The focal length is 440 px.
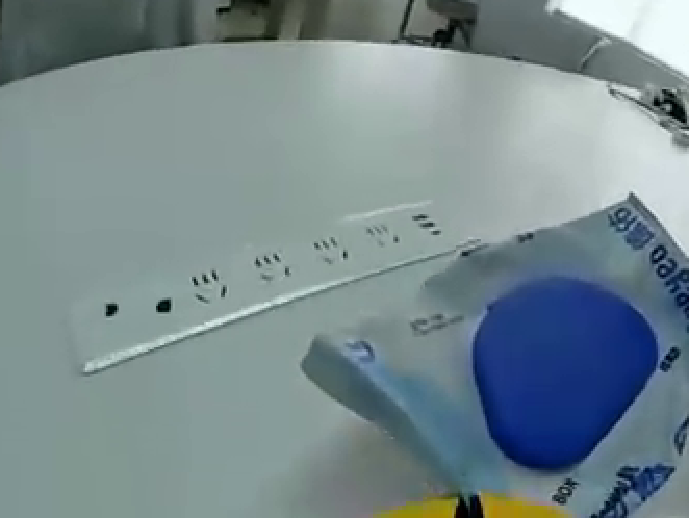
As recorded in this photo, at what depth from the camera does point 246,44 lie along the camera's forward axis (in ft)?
2.27

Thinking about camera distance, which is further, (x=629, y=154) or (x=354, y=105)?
(x=629, y=154)

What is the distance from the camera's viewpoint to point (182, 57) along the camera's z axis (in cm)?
60.4

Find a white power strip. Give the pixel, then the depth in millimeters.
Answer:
[265,281], 260 millimeters

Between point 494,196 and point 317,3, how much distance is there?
309.0 cm

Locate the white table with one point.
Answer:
[40, 473]

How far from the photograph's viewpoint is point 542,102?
730 millimetres

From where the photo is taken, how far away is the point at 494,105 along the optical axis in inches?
24.80

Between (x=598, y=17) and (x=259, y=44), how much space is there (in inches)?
86.74

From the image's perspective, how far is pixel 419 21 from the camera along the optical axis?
276.0 cm

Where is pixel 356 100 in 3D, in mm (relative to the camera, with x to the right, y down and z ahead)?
(7, -196, 525)

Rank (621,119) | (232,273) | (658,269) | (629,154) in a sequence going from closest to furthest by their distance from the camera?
(658,269) < (232,273) < (629,154) < (621,119)

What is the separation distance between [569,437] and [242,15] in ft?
17.10

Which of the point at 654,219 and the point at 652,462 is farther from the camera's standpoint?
the point at 654,219

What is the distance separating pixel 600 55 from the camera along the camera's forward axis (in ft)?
6.35

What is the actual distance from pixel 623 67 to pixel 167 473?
2531 millimetres

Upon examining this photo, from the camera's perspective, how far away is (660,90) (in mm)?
1233

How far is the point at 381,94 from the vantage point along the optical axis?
56.1 cm

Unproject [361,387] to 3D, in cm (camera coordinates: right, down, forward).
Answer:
(0.4, 3.9, 13.0)
